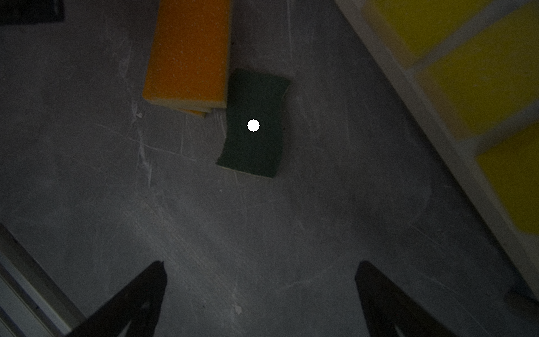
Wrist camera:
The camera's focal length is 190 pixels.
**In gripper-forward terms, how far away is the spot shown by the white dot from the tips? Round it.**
0.15 m.

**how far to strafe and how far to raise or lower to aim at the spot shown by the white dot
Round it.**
Left by 0.01 m / up by 0.03 m.

